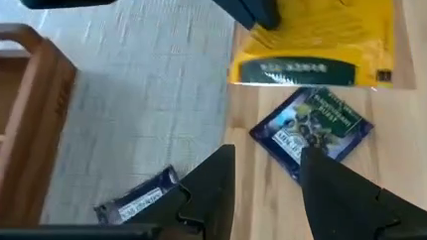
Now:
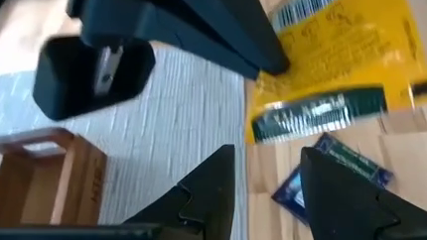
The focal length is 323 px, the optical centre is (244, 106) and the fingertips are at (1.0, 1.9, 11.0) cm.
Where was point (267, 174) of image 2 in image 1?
[247, 110]
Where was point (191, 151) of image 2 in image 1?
[170, 76]
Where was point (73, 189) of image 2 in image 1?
[35, 99]
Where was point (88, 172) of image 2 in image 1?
[54, 83]
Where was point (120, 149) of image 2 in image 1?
[93, 64]
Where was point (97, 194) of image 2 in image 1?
[63, 108]
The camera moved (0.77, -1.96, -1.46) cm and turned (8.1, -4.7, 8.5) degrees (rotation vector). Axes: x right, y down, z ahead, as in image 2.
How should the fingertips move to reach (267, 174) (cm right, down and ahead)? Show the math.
Same point in image 1: (247, 110)
Lens distortion: small
Without the rotation = (247, 110) rotated by (-8.1, 4.7, -8.5) degrees = (278, 154)
Disparity in y = 154 - 174 = -20 px
Pixels from centre = 154 - 106 = 48 px
Depth = (focal length * move down - pixels from centre * move ahead) / disparity = (323 * (-1.96) - 48 * (-1.46)) / (-20) = (-633.08 - (-70.08)) / (-20) = -563 / (-20) = 28.1 cm
Right of the camera = (x - centre x) * depth / focal length = (267 - 244) * 28.1 / 323 = 2.0 cm
Down from the camera = (y - centre y) * depth / focal length = (174 - 106) * 28.1 / 323 = 5.9 cm
From the fingertips = (right, down, depth) - fingertips = (2.0, 5.9, 28.1) - (1.0, 1.9, 11.0) = (1.0, 4.0, 17.1) cm
Would the fingertips close on that exact spot? no
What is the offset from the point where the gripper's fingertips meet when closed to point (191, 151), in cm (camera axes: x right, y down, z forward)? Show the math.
Same point in image 1: (170, 76)
Lens distortion: small
Without the rotation = (170, 76) rotated by (-8.1, 4.7, -8.5) degrees = (197, 131)
Disparity in y = 131 - 151 = -20 px
Pixels from centre = 131 - 106 = 25 px
Depth = (focal length * move down - pixels from centre * move ahead) / disparity = (323 * (-1.96) - 25 * (-1.46)) / (-20) = (-633.08 - (-36.5)) / (-20) = -596.58 / (-20) = 29.8 cm
Right of the camera = (x - centre x) * depth / focal length = (191 - 244) * 29.8 / 323 = -4.9 cm
Down from the camera = (y - centre y) * depth / focal length = (151 - 106) * 29.8 / 323 = 4.2 cm
From the fingertips = (right, down, depth) - fingertips = (-4.9, 4.2, 29.8) - (1.0, 1.9, 11.0) = (-5.9, 2.3, 18.8) cm
Would the fingertips close on that exact spot? no
